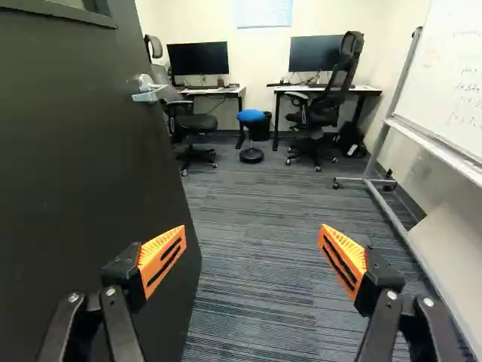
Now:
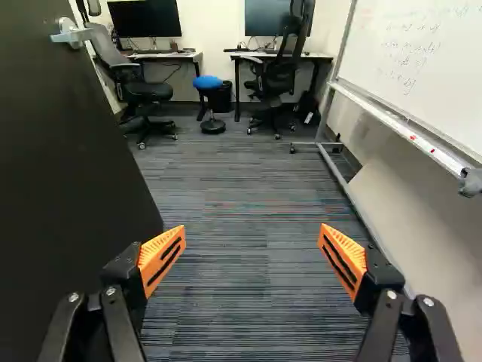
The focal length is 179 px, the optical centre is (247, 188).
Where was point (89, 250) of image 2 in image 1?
[141, 311]
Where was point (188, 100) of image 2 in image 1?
[229, 129]
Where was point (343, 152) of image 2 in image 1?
[396, 191]
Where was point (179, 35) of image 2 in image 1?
[227, 72]
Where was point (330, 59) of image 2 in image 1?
[379, 93]
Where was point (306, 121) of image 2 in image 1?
[349, 153]
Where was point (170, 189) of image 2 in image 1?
[209, 221]
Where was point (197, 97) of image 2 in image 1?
[238, 126]
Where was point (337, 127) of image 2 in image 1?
[387, 162]
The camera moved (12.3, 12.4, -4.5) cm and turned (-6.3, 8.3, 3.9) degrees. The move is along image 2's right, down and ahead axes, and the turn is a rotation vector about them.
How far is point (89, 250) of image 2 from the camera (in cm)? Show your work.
Match in image 1: (141, 311)
Lens distortion: small
With the camera's turn undone = (141, 311) rotated by (6.3, -8.3, -3.9) degrees = (121, 302)
Parallax in y = 302 - 250 = 52 px
Pixels from centre = 302 - 188 = 114 px
Depth = (focal length * move down - pixels from centre * move ahead) / parallax = (179 * 12.4 - 114 * (-4.5)) / 52 = (2219.6 - (-513)) / 52 = 2732.6 / 52 = 52.5 cm
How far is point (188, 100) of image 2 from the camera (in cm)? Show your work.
Match in image 1: (229, 129)
Lens distortion: small
With the camera's turn undone = (229, 129) rotated by (6.3, -8.3, -3.9) degrees = (196, 107)
Parallax in x = 196 - 188 = 8 px, too small to triangulate
Depth ~ 291.7 cm
